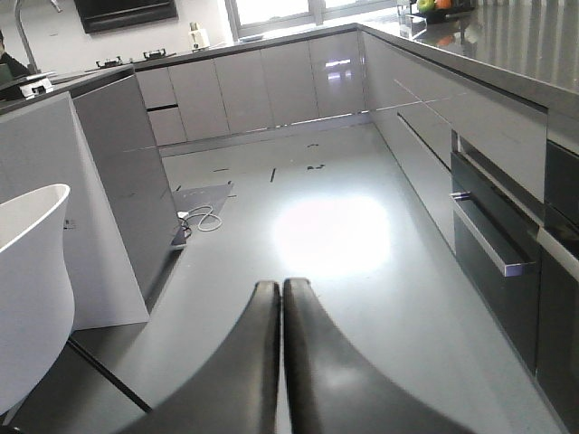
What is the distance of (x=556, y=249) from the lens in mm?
808

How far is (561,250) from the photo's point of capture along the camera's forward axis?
0.79 m

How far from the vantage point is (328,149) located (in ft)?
10.90

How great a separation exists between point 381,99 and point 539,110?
86.73 inches

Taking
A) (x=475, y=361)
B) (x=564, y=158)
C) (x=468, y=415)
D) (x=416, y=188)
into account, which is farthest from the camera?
(x=416, y=188)

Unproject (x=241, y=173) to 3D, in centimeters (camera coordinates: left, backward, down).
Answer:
(26.5, -320.3, -17.8)

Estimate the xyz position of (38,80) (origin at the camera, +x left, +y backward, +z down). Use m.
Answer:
(0.780, -1.474, -0.385)

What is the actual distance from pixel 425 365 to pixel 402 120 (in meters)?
1.32

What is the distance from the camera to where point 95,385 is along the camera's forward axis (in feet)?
4.72

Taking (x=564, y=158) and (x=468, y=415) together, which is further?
(x=468, y=415)

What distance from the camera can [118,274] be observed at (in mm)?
1647

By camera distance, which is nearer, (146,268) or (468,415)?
(468,415)

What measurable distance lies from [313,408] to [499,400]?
4.219 ft

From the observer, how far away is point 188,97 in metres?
3.80

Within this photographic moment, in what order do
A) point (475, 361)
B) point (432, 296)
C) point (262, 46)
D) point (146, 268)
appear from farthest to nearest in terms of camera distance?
point (262, 46) > point (146, 268) > point (432, 296) > point (475, 361)

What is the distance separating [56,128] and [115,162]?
0.965 feet

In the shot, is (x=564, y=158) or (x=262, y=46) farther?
(x=262, y=46)

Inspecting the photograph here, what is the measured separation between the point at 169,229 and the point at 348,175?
1.17 m

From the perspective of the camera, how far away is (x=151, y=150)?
2.02m

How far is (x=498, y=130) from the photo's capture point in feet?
3.27

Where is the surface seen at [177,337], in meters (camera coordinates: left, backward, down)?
(0.355, -1.594, 0.495)

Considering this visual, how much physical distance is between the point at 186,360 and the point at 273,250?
0.70 m

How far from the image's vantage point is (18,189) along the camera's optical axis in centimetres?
131.3
